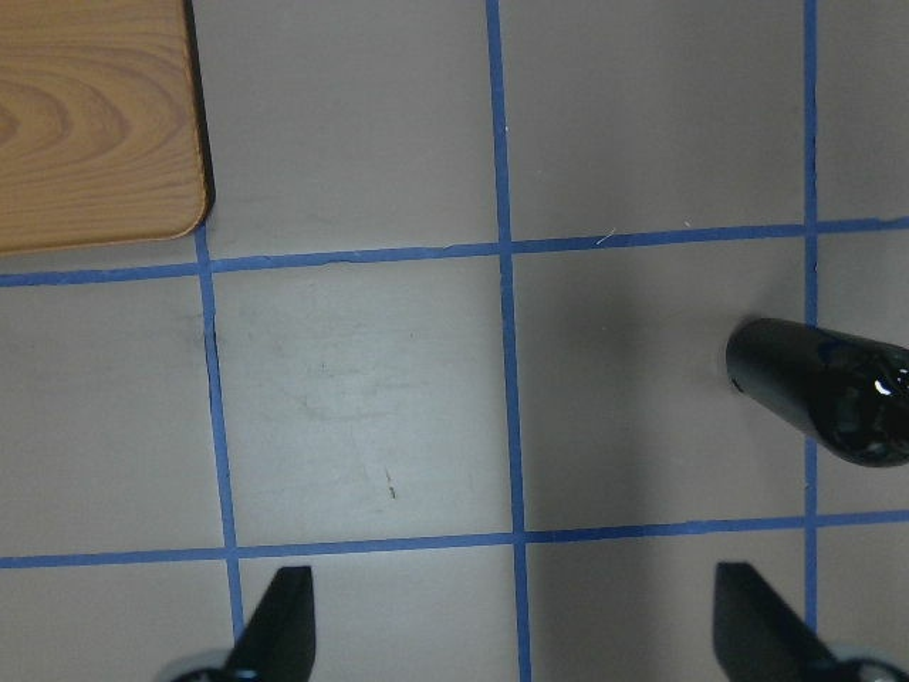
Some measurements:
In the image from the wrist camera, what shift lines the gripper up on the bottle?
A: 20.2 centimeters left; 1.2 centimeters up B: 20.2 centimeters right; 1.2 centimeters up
B

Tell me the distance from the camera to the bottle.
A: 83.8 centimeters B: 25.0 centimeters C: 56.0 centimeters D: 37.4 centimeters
D

